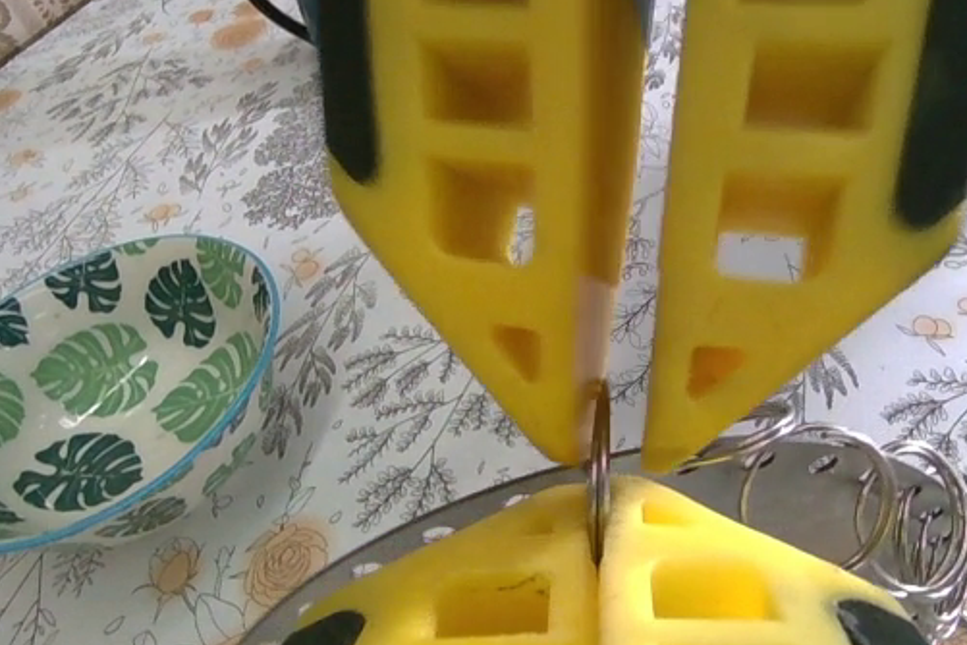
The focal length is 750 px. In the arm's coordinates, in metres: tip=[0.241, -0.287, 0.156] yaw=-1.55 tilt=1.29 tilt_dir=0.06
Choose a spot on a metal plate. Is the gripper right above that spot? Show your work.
Metal plate: pixel (803, 497)
Going straight down, the gripper lands at: (600, 521)
Error right in the image ≈ 0.046 m
Error up in the image ≈ 0.075 m
Image right, in the arm's axes = (cos(yaw), sin(yaw)) = (cos(-1.55), sin(-1.55)) = (0.021, -1.000)
Image up, in the arm's axes = (-sin(yaw), cos(yaw)) = (1.000, 0.021)
Move = error right × image right + error up × image up = 0.046 × (0.021, -1.000) + 0.075 × (1.000, 0.021) = (0.076, -0.044) m
New position = tip + move = (0.241, -0.287) + (0.076, -0.044) = (0.317, -0.331) m
Distance to move = √(0.076² + (-0.044)²) = 0.088 m
Lined up (within 0.02 m)? 0.088 ≥ 0.02, so no
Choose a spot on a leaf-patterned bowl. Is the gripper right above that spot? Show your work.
Leaf-patterned bowl: pixel (112, 375)
Going straight down, the gripper lands at: (600, 521)
Error right in the image ≈ -0.203 m
Error up in the image ≈ 0.134 m
Image right, in the arm's axes = (cos(yaw), sin(yaw)) = (cos(-1.55), sin(-1.55)) = (0.021, -1.000)
Image up, in the arm's axes = (-sin(yaw), cos(yaw)) = (1.000, 0.021)
Move = error right × image right + error up × image up = -0.203 × (0.021, -1.000) + 0.134 × (1.000, 0.021) = (0.130, 0.206) m
New position = tip + move = (0.241, -0.287) + (0.130, 0.206) = (0.371, -0.081) m
Distance to move = √(0.130² + 0.206²) = 0.244 m
Lined up (within 0.02 m)? 0.244 ≥ 0.02, so no
